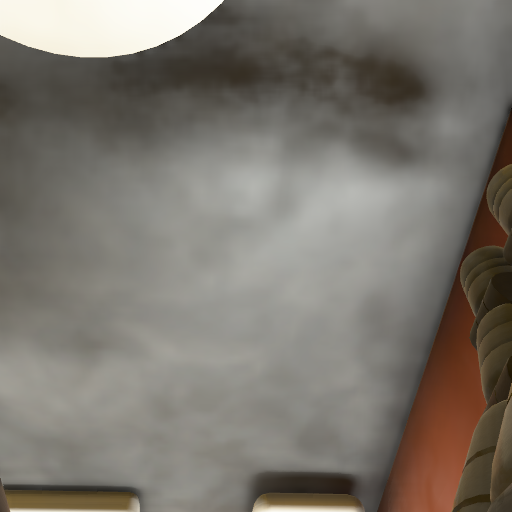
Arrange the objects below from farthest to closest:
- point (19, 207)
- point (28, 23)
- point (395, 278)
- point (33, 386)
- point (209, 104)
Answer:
point (33, 386), point (395, 278), point (19, 207), point (209, 104), point (28, 23)

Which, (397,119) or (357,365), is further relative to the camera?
(357,365)

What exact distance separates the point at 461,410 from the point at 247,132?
0.18 meters

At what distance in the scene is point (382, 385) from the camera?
11.97 inches

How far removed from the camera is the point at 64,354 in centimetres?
28.0

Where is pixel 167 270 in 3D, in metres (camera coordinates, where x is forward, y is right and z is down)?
(0.255, -0.048, 0.008)

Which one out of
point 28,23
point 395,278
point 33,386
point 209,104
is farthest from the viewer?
point 33,386

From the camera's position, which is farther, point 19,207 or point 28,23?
point 19,207

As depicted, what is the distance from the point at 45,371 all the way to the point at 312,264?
0.17 metres

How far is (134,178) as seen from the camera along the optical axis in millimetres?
229

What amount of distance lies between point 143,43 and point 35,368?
0.24 m

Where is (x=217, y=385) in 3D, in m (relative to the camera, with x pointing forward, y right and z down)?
(0.298, -0.024, 0.082)

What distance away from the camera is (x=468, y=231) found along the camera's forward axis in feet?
0.82

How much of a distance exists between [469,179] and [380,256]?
0.192ft

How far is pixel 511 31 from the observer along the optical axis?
0.667 feet

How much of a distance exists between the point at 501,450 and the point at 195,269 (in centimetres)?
20.6

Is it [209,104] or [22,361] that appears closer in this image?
[209,104]

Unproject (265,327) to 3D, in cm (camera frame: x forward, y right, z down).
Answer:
(27.7, 0.6, 4.2)

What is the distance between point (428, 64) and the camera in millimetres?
208

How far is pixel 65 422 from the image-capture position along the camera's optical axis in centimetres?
30.9

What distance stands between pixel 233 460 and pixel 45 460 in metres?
0.13

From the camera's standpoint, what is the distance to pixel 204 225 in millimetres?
243

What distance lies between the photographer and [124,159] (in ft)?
0.73
